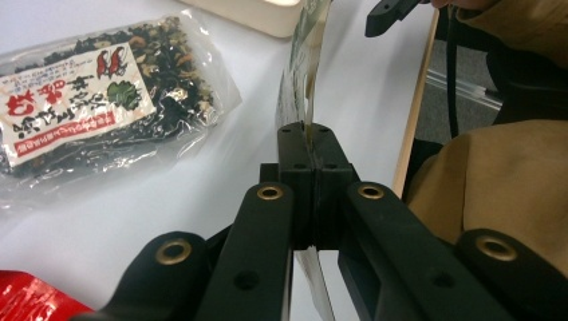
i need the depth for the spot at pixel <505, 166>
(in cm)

25.4

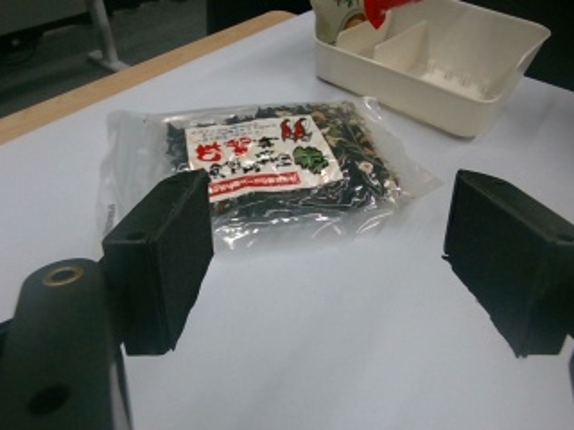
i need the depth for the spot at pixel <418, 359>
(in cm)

24.1

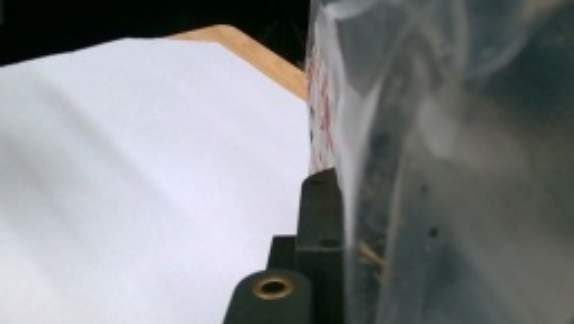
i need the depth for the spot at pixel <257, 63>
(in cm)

72.0

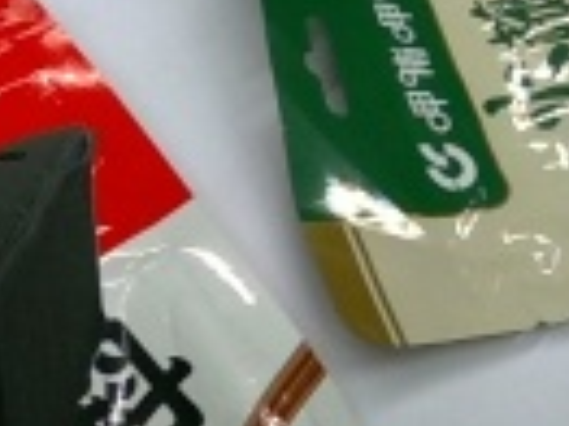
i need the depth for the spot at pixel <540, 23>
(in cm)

22.3

